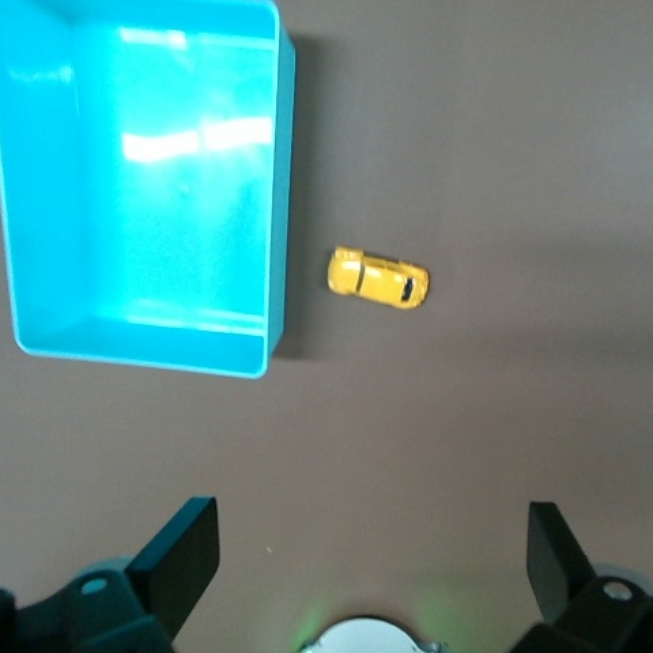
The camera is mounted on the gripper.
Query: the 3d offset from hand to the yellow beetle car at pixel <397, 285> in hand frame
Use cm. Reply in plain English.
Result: 0.0 cm right, 7.7 cm up and 38.6 cm forward to reach the yellow beetle car at pixel <397, 285>.
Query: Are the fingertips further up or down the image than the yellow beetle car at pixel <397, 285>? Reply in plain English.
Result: In the image, the fingertips appear further down.
